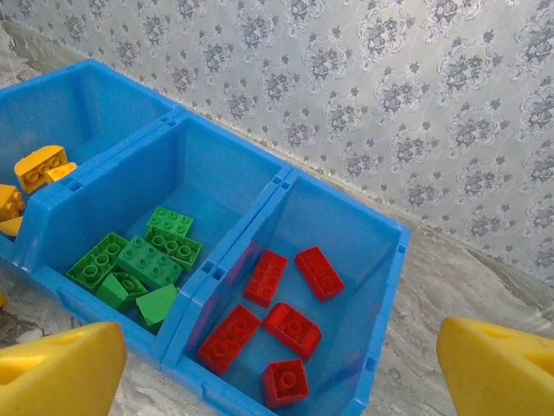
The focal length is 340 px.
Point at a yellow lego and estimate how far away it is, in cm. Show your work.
Position in the image: (31, 168)
Edges: (19, 181), (63, 149)
Span in pixels = sqrt((63 - 19)**2 + (181 - 149)**2) = 54 px
Real span ~ 6.3 cm
Distance from the camera = focal length * real span / span in pixels = 340 * 6.3 / 54 = 39.7 cm
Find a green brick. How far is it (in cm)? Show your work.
Position in the image: (141, 260)
Edges: (124, 248), (174, 283)
Span in pixels = sqrt((174 - 124)**2 + (283 - 248)**2) = 61 px
Real span ~ 6.2 cm
Distance from the camera = focal length * real span / span in pixels = 340 * 6.2 / 61 = 34.6 cm
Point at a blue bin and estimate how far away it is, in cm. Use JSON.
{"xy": [306, 214], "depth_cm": 42.6}
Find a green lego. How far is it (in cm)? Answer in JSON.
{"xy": [154, 305], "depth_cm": 32.7}
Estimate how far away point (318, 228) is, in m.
0.432
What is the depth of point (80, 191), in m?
0.301
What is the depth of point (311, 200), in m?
0.410
